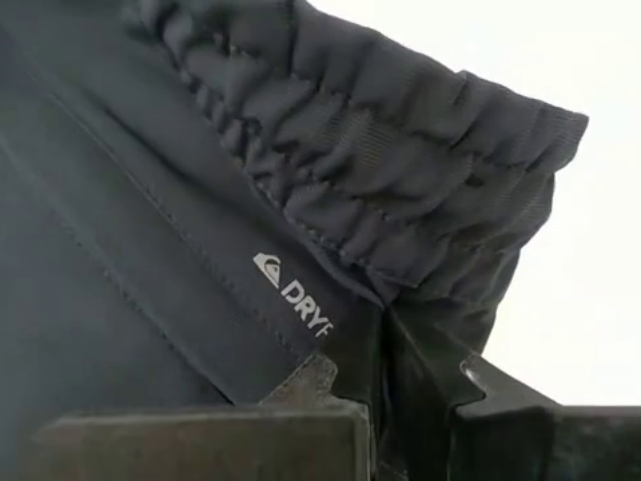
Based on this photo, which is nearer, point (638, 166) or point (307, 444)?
point (307, 444)

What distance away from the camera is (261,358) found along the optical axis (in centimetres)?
11.5

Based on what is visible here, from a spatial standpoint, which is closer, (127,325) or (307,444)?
(307,444)

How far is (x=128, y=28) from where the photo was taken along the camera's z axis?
0.463 ft

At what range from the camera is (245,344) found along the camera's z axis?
0.117 meters

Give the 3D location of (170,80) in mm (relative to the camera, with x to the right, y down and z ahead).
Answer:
(-46, -49, 135)

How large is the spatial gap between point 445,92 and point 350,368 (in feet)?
0.204

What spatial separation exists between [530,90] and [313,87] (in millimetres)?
86

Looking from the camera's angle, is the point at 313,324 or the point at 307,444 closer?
the point at 307,444

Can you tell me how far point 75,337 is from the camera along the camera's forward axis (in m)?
0.128

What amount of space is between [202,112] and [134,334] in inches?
2.65

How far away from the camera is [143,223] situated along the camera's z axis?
5.15 inches

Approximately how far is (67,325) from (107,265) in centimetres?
2.1

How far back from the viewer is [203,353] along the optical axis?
11.9 centimetres

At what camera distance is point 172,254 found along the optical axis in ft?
0.416

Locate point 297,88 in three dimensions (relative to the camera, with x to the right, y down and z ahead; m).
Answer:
(-0.006, -0.036, 0.105)

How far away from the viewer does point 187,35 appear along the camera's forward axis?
0.398ft

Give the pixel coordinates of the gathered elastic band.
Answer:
(407,201)
